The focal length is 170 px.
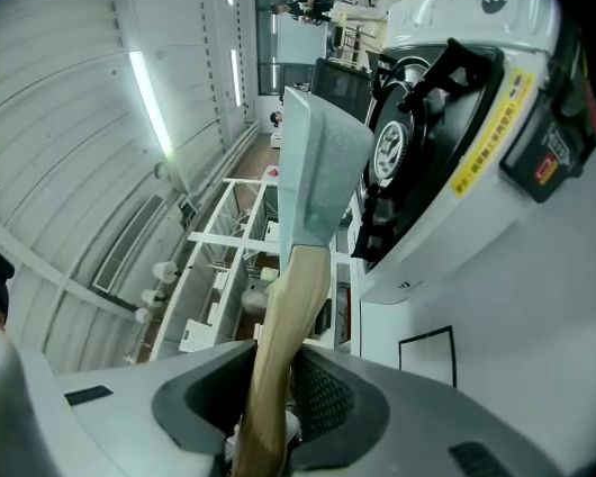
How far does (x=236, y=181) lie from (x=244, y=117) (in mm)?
3397

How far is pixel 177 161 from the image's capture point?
188.4 cm

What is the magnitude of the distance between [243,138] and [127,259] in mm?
3612

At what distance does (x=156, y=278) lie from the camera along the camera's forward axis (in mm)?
1627

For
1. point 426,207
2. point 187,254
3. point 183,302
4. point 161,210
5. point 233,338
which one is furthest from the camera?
point 187,254

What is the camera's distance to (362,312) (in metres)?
0.34

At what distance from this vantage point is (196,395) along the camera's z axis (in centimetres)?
4.5

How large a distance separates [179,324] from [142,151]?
6.733 ft

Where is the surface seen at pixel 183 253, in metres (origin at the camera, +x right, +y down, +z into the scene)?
(-1.601, 0.184, 2.069)

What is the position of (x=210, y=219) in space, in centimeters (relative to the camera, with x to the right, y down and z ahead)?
(-90.8, -21.2, 164.8)

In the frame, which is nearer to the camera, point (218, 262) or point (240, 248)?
point (240, 248)

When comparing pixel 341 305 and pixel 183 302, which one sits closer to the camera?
pixel 183 302

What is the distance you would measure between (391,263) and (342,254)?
1408 mm

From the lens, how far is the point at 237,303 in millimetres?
1549

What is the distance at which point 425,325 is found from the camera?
16.6cm

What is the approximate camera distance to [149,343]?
1281 millimetres

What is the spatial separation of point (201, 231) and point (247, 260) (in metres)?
1.19

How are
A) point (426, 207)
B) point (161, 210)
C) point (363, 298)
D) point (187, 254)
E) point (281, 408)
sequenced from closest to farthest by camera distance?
point (281, 408) < point (426, 207) < point (363, 298) < point (161, 210) < point (187, 254)

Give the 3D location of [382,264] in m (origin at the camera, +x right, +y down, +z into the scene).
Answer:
(0.087, 0.025, 0.166)

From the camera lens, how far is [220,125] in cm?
317.7

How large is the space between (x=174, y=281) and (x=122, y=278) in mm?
630

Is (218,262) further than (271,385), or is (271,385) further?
(218,262)

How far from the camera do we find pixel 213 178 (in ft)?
9.02
